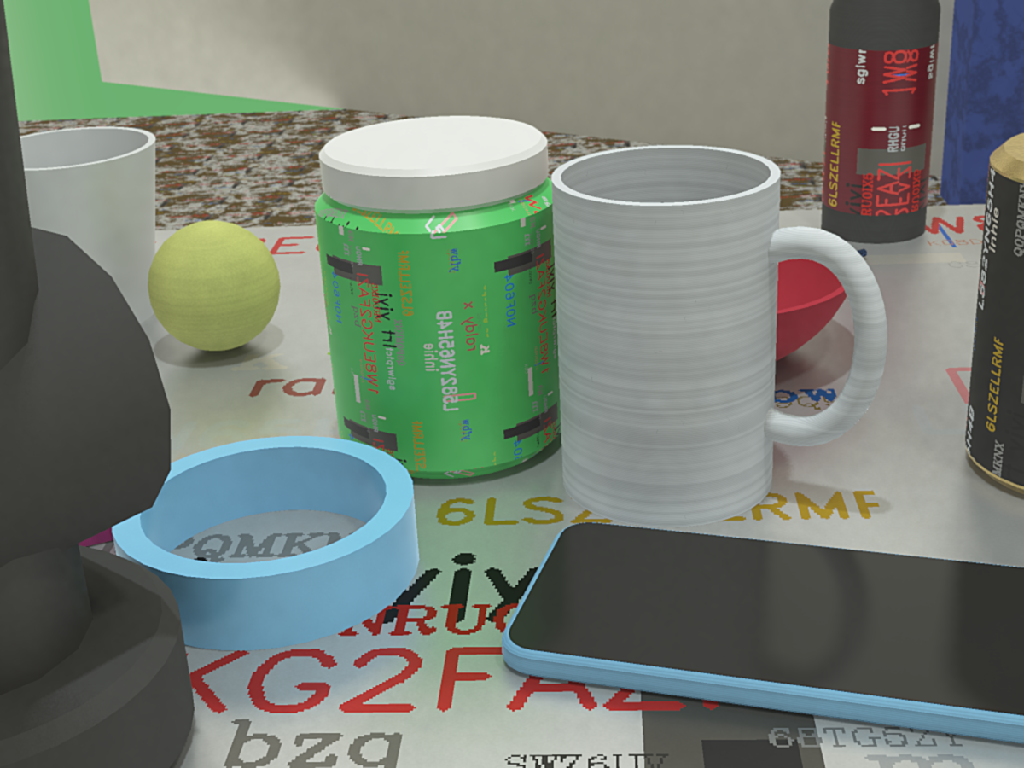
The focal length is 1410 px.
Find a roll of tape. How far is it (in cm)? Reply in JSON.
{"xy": [288, 584], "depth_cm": 40.0}
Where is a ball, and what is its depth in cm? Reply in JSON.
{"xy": [213, 285], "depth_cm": 59.0}
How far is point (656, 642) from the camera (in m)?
0.386
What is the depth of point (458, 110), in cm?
472.8
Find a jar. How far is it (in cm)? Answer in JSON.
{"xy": [441, 292], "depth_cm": 46.6}
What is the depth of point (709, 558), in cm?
42.5
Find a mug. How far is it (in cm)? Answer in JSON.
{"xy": [686, 332], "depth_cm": 43.3}
